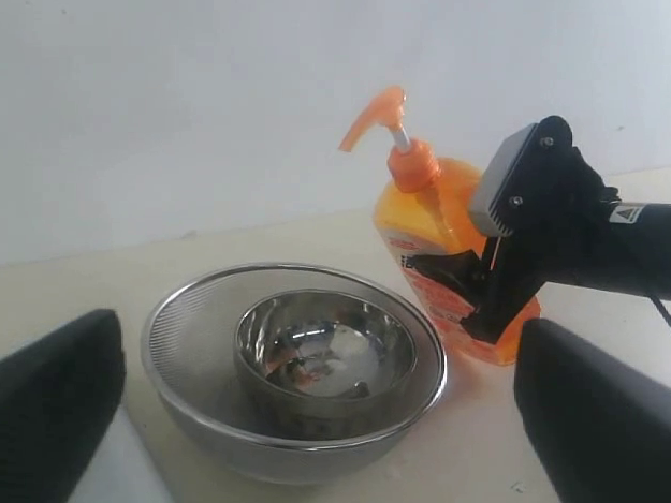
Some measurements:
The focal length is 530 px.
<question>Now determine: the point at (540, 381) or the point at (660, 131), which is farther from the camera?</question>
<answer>point at (660, 131)</answer>
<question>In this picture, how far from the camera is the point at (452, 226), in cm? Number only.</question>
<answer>39.0</answer>
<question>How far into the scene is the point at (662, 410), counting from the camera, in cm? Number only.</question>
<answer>8.0</answer>
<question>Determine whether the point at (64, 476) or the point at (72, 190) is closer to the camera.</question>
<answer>point at (64, 476)</answer>
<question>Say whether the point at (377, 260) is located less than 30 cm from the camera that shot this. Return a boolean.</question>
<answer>false</answer>
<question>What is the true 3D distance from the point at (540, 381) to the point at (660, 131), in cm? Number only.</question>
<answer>143.7</answer>
